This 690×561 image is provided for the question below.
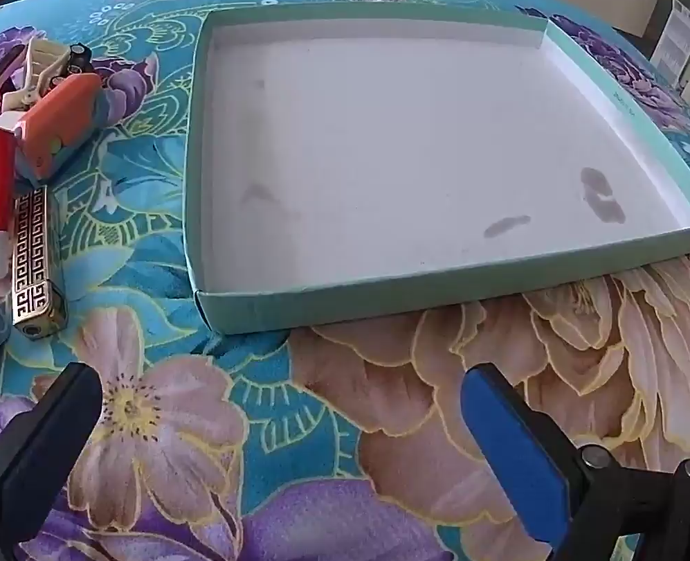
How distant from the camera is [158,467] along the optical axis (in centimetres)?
12.7

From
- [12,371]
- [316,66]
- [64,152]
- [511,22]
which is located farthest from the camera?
[511,22]

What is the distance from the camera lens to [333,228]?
0.19 metres

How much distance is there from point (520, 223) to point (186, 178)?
15.7 cm

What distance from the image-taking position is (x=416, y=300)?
15.7 centimetres

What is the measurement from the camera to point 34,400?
12.9 cm

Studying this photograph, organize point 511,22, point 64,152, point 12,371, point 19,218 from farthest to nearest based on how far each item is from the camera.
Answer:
point 511,22
point 64,152
point 19,218
point 12,371

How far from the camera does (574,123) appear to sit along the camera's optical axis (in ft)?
0.83

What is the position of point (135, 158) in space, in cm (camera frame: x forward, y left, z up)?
(20.3, 11.2, 6.5)

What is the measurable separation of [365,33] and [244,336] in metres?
0.25

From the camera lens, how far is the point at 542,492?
7.2 centimetres

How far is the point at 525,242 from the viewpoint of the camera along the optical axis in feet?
0.63

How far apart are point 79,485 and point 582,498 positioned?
0.495ft

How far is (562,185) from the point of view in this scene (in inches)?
8.52

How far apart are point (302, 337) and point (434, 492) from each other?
0.08 m

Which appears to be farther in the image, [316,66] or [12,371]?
[316,66]

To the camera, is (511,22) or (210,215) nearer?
(210,215)

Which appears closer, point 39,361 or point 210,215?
point 39,361

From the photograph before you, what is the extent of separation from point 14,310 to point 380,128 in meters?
0.20

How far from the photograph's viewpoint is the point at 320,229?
185 millimetres

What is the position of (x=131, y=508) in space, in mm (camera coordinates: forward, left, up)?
(117, 69, -81)

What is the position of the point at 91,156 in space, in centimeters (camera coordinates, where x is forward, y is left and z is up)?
(20.3, 14.3, 7.0)

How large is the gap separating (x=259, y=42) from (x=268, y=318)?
0.22 m
